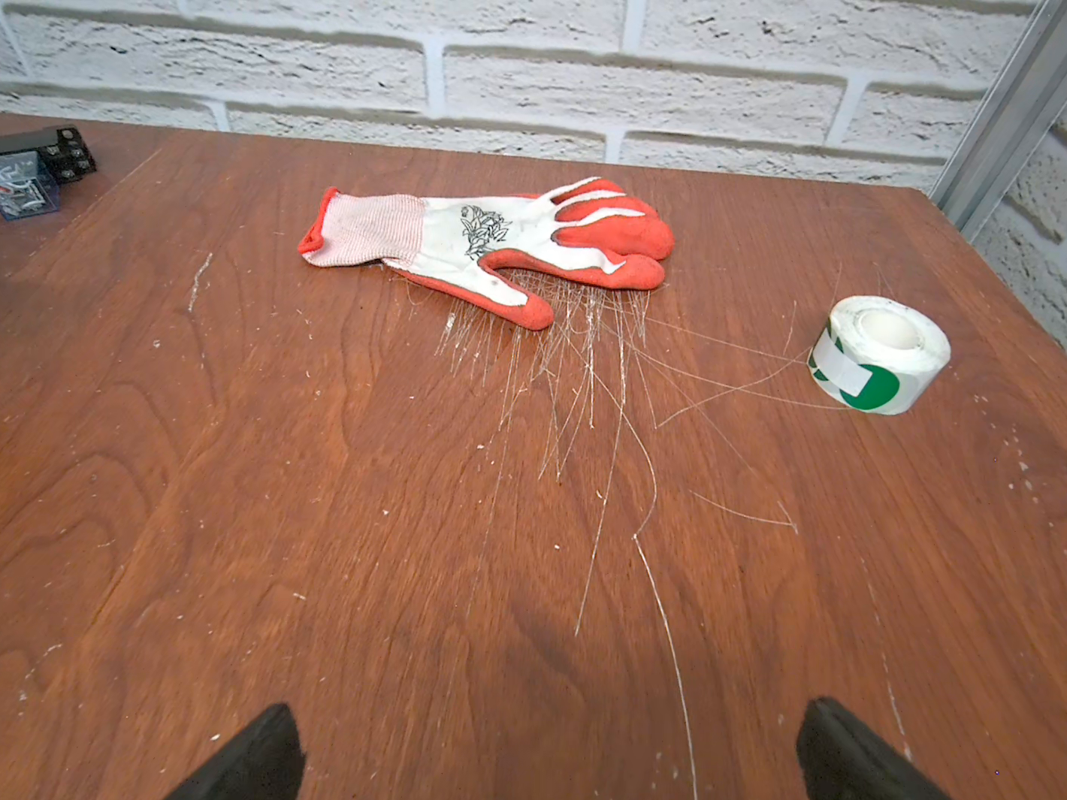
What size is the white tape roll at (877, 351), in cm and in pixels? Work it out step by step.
Real size ≈ 5.8 cm
Edges: (851, 409), (906, 306)
Size in pixels = √((906 − 851)² + (409 − 306)²) = 117 px
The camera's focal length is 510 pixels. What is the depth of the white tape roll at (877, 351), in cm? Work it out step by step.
Distance from the camera = focal length × real size / size in pixels = 510 × 5.8 / 117 = 25.3 cm
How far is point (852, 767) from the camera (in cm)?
7.9
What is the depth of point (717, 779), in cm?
15.1
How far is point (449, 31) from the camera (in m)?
0.359
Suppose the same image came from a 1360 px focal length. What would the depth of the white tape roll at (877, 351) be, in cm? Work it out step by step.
Distance from the camera = focal length × real size / size in pixels = 1360 × 5.8 / 117 = 67.4 cm
